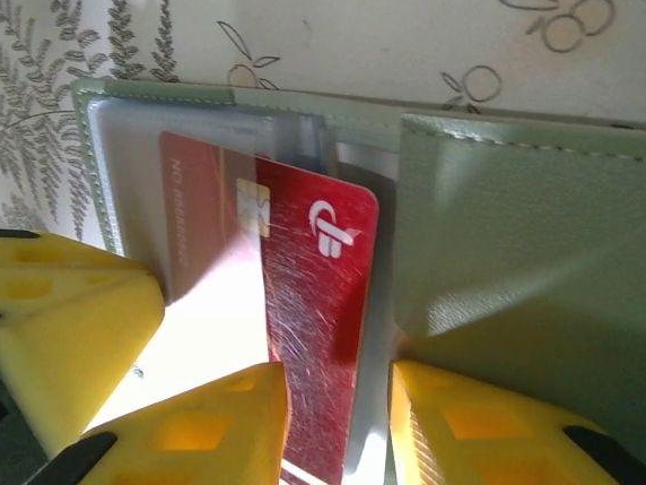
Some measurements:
What is the vertical displacement of the red card @ column 317, row 250 from the gripper axis in the gripper frame? (Unit: inches)
=> Up by 1.2 inches.
What depth does the camera see the red card @ column 317, row 250 at? (Unit: inches)
=> About 3.2 inches.
